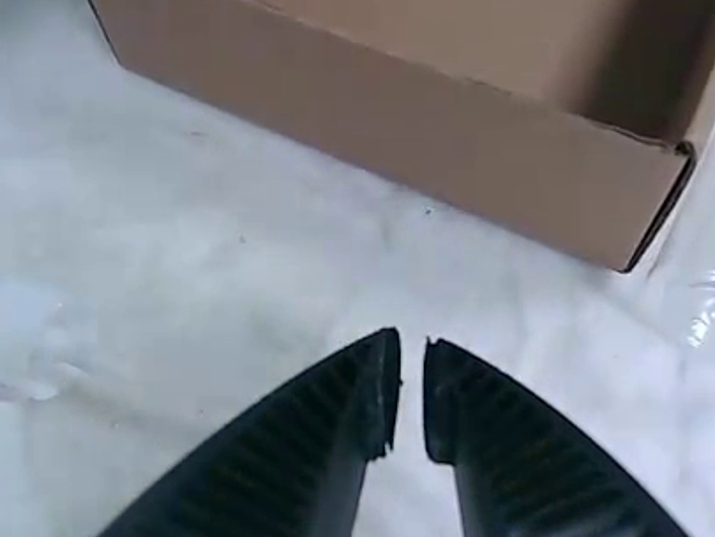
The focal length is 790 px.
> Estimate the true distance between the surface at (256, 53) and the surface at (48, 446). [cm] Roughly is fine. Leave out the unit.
10
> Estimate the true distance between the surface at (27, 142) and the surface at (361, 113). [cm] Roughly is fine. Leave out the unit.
9
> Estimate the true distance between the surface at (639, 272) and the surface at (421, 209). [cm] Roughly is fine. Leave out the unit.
6
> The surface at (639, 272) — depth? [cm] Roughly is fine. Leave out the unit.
20
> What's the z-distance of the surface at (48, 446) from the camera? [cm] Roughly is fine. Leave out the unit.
19
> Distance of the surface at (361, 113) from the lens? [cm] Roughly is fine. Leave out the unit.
19
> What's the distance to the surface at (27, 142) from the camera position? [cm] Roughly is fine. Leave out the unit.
22
